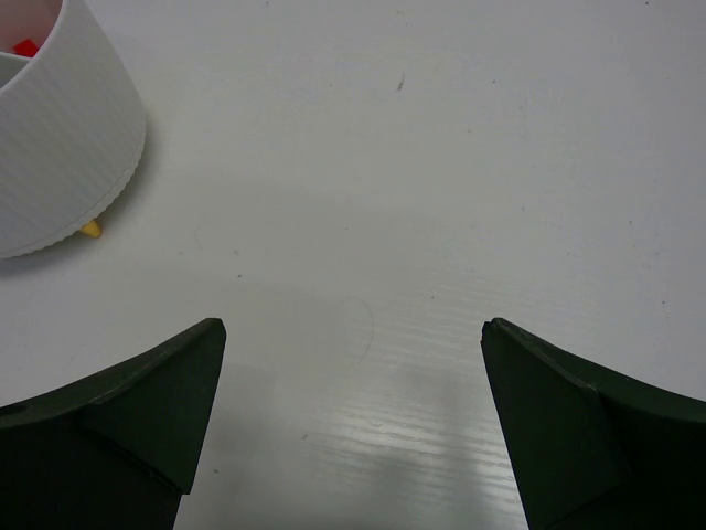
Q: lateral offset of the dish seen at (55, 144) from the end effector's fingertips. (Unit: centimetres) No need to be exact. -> left 13
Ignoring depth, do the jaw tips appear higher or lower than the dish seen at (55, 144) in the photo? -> lower
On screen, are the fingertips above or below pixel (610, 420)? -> above
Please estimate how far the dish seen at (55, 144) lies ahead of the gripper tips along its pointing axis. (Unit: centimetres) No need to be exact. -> 9
